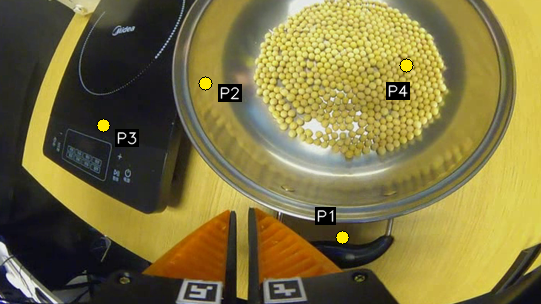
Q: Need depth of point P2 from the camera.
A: About 182mm from the camera.
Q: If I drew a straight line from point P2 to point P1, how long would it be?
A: The distance is about 188mm.
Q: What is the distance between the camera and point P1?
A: 200mm.
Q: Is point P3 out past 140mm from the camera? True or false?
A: True.
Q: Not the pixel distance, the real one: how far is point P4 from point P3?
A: About 305mm.
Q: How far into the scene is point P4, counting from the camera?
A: Close to 175mm.
